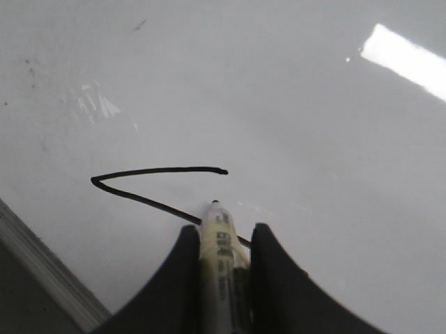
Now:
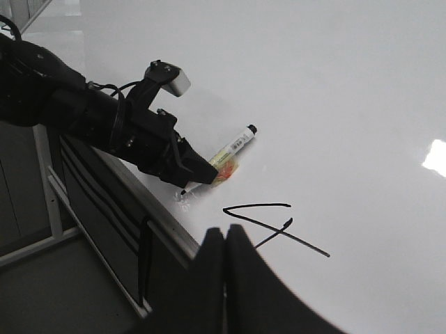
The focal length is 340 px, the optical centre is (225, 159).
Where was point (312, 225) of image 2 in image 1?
[270, 212]
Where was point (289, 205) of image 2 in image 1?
[224, 171]
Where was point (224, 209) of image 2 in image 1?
[93, 179]
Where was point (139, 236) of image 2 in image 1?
out of view
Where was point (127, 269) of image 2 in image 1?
out of view
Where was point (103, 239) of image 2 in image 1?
out of view
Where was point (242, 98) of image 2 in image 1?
out of view
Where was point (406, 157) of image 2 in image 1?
out of view
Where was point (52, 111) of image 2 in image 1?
moved
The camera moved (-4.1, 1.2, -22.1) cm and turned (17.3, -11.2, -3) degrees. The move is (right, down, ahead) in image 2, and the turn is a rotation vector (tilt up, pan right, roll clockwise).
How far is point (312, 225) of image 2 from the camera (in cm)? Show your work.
Same point in image 1: (270, 212)
Lens distortion: small
With the camera's turn undone = (270, 212) rotated by (-17.3, 11.2, 3) degrees = (343, 337)
Parallax in y = 337 − 225 = 112 px
Pixels from centre = 337 − 159 = 178 px
Depth = (focal length × move down − pixels from centre × move ahead) / parallax = (340 × 1.2 − 178 × (-22.1)) / 112 = (408 − (-3933.8)) / 112 = 4341.8 / 112 = 38.8 cm
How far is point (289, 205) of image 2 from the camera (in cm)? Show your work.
Same point in image 1: (224, 171)
Lens distortion: small
With the camera's turn undone = (224, 171) rotated by (-17.3, 11.2, 3) degrees = (290, 282)
Parallax in y = 282 − 205 = 77 px
Pixels from centre = 282 − 159 = 123 px
Depth = (focal length × move down − pixels from centre × move ahead) / parallax = (340 × 1.2 − 123 × (-22.1)) / 77 = (408 − (-2718.3)) / 77 = 3126.3 / 77 = 40.6 cm
